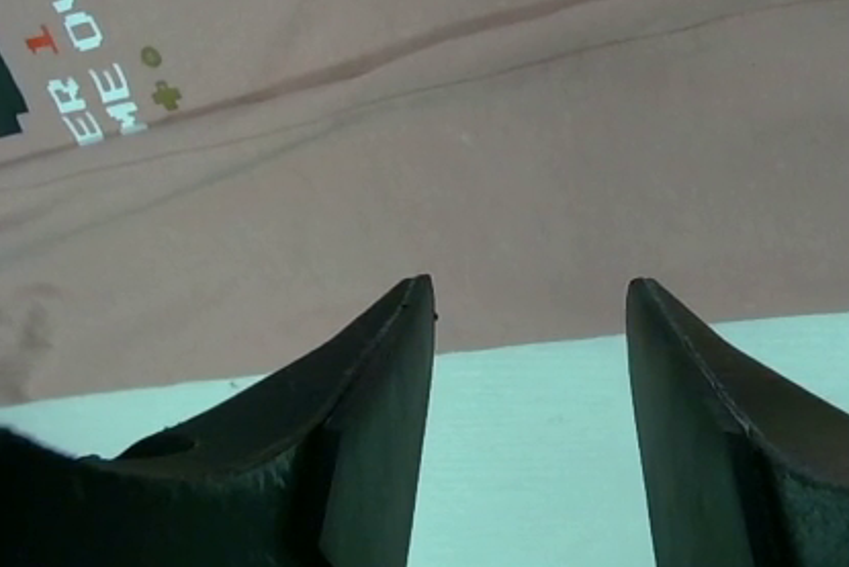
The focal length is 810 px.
[INFO] the cloth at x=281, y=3 side relative to gripper (left/right): left
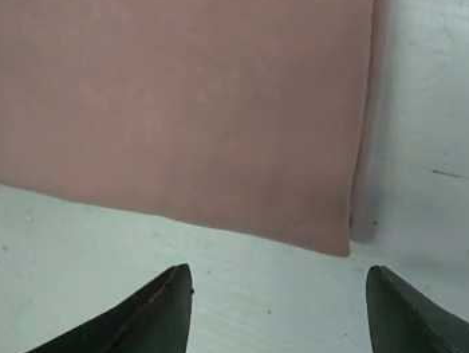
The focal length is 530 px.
[INFO] the pink cloth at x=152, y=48 side relative to gripper (left/right): left
